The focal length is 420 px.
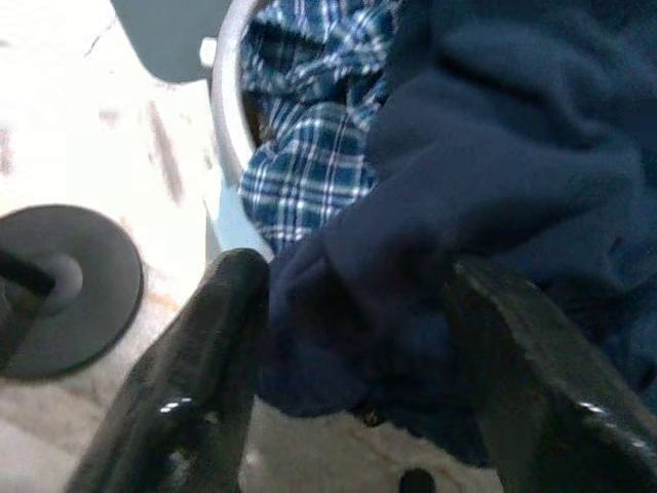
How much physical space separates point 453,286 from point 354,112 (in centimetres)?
11.7

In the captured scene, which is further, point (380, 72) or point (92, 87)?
point (92, 87)

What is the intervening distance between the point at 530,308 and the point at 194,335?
56mm

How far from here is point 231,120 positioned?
213 millimetres

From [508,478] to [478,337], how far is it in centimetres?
2.4

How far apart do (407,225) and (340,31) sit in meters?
0.13

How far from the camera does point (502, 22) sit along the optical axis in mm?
132

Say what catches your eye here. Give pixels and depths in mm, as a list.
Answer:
- blue plaid shirt [308, 155]: 183 mm

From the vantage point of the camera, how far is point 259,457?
680 millimetres

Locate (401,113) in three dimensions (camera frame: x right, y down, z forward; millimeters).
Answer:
(29, -52, 163)

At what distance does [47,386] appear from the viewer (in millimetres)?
655

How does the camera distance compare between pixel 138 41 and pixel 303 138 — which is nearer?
pixel 303 138

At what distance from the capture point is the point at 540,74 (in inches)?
4.86

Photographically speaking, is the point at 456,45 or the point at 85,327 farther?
the point at 85,327

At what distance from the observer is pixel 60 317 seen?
0.67 meters

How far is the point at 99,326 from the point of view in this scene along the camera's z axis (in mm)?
680

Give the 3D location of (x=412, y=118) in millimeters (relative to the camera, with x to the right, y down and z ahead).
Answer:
(31, -48, 156)

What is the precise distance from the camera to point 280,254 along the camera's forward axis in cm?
17.0
